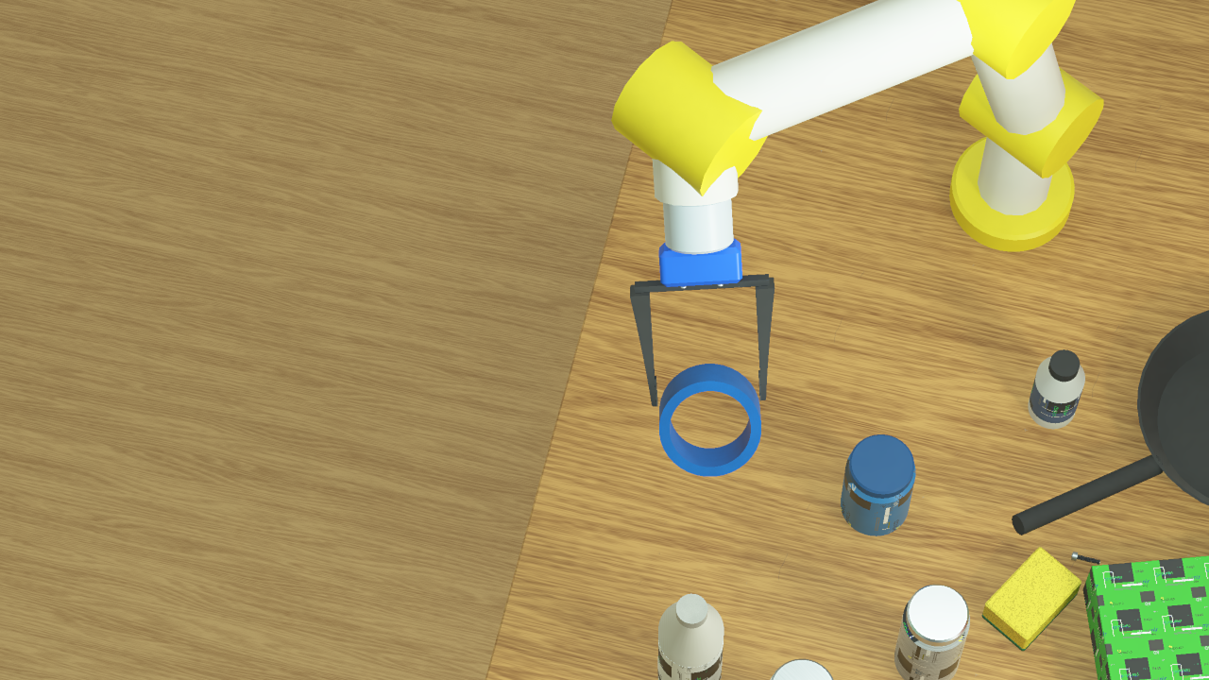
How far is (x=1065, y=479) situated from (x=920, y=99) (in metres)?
0.469

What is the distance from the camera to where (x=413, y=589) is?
3.683 meters

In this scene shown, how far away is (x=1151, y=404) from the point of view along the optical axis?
10.121 ft

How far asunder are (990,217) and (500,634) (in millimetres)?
685

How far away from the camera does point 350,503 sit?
146.99 inches

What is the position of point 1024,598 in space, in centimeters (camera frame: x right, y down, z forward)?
(41.9, 25.8, 297.6)

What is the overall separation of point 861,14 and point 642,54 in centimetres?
135.1

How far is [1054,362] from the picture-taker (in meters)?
3.007

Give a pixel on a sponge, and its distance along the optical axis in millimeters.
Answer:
[1031, 599], 2976 millimeters

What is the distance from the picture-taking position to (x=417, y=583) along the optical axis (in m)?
3.687

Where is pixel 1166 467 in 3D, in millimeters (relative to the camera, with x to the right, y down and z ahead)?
(571, 130, 3034)

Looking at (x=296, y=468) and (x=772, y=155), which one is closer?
(x=772, y=155)

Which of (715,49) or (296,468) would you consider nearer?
(715,49)

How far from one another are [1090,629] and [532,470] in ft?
3.148

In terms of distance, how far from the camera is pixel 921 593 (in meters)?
2.873

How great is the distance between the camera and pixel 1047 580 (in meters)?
2.984

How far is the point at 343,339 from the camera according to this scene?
3831mm
